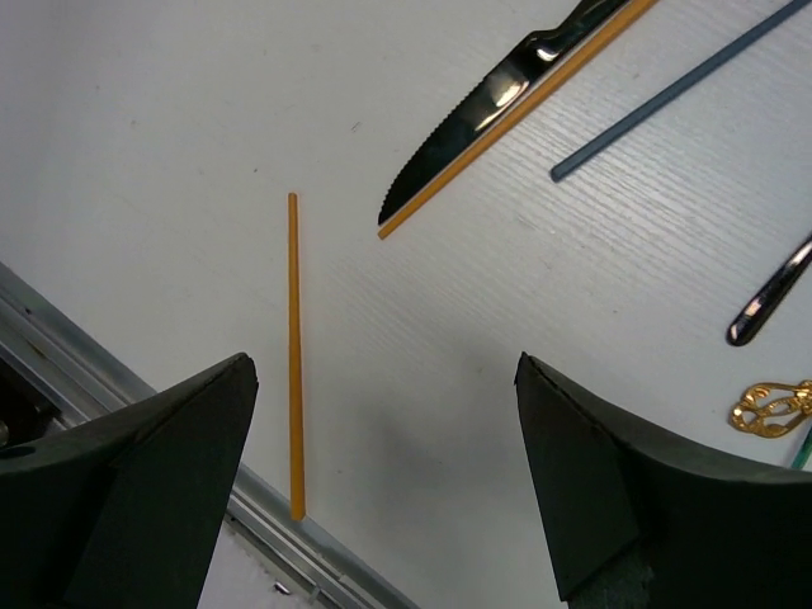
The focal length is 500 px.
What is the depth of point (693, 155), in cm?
22.5
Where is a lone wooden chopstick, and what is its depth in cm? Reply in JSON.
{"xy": [296, 355], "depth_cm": 28.4}
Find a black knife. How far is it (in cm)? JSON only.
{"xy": [503, 93], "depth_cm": 24.1}
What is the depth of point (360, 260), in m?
0.270
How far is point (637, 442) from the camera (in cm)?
8.3
